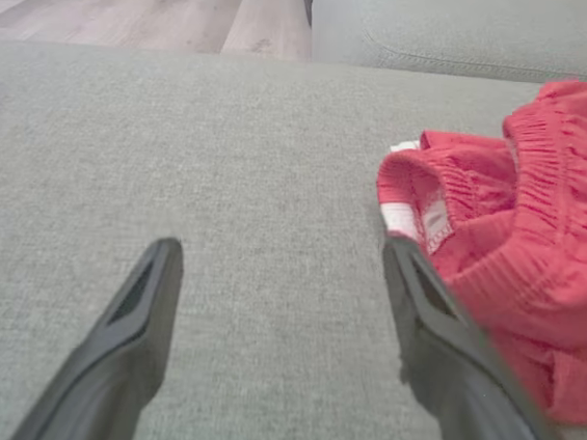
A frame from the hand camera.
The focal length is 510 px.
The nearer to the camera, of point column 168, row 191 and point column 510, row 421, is point column 510, row 421.
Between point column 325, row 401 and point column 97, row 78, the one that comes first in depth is point column 325, row 401.
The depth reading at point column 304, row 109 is 319 millimeters.
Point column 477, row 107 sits 347 millimeters from the camera.
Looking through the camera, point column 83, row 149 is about 257 millimeters away.
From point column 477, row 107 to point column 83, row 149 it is 252 millimeters.
